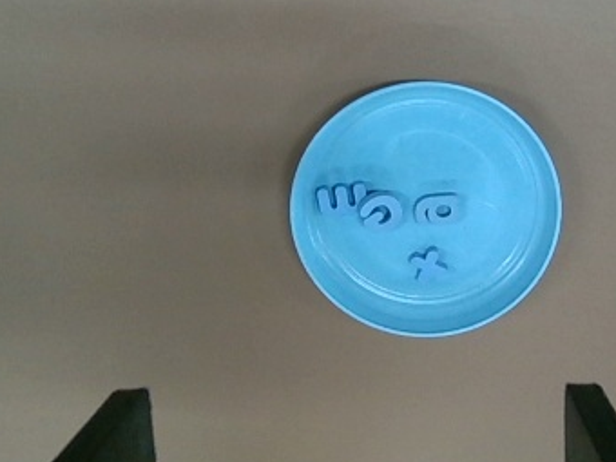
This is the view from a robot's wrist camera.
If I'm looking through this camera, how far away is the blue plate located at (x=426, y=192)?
20.8in

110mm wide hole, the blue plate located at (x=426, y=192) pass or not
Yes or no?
no

